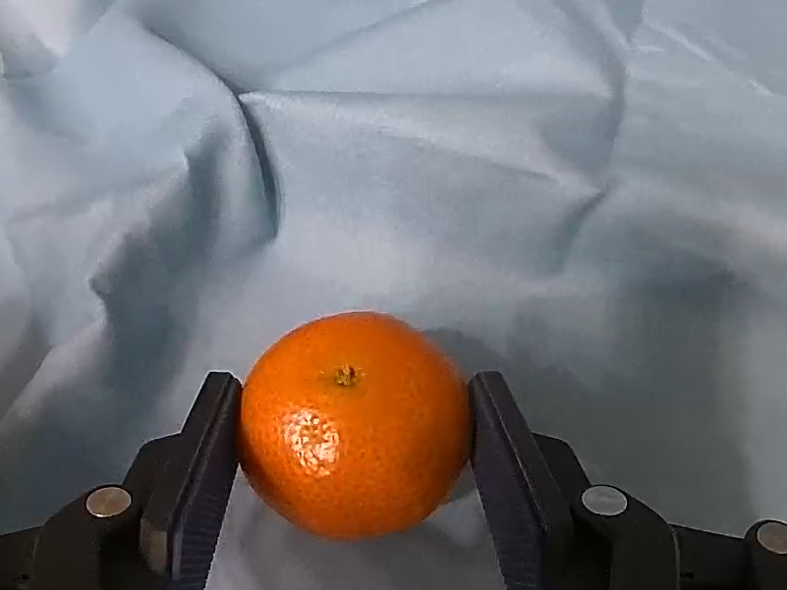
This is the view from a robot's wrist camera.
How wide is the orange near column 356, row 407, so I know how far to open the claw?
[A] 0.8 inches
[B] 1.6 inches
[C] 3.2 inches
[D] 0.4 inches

[B]

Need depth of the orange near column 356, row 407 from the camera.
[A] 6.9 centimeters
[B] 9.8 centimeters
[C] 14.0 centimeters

[B]

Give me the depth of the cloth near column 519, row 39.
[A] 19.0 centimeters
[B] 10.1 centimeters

[A]

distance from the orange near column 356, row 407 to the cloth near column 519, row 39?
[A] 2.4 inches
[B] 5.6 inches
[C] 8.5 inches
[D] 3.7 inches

[B]

